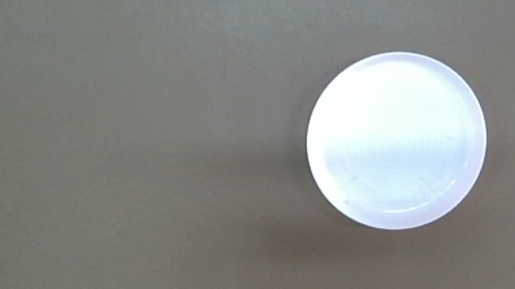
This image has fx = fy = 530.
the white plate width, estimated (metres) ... 0.184
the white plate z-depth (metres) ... 0.551
